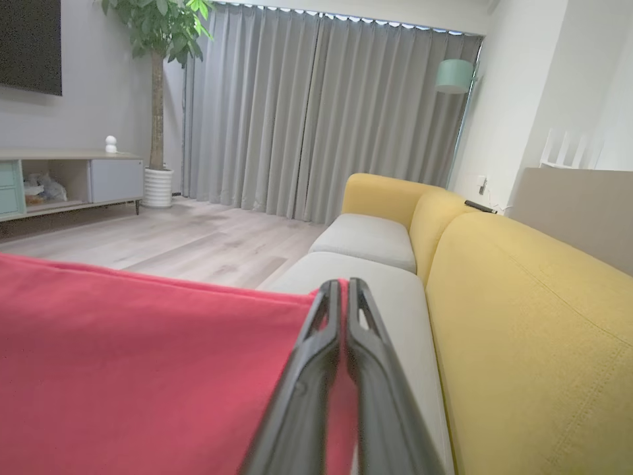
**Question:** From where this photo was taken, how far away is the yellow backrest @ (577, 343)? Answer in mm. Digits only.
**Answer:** 377

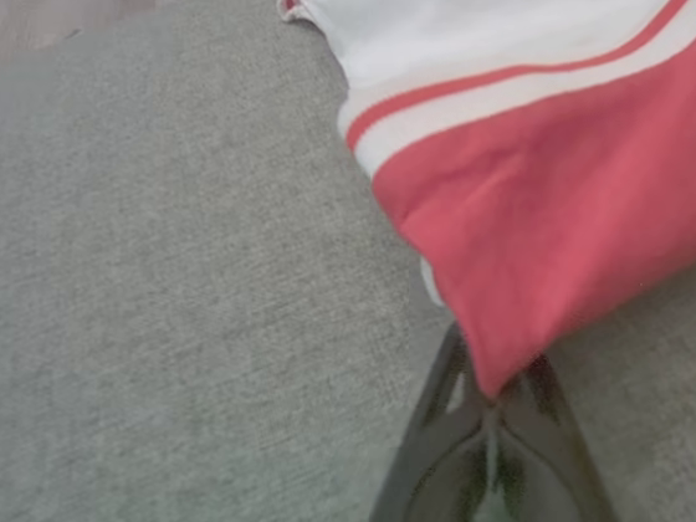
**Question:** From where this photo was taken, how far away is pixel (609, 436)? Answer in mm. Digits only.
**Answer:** 90

